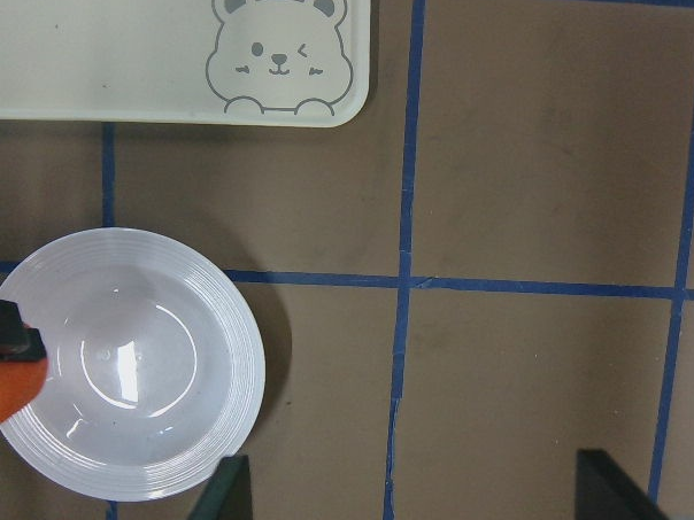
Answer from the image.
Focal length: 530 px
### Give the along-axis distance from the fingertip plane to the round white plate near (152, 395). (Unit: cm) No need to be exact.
Approximately 29 cm.

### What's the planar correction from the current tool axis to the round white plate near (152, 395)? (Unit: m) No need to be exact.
Move the gripper 0.20 m to the left and 0.07 m down.

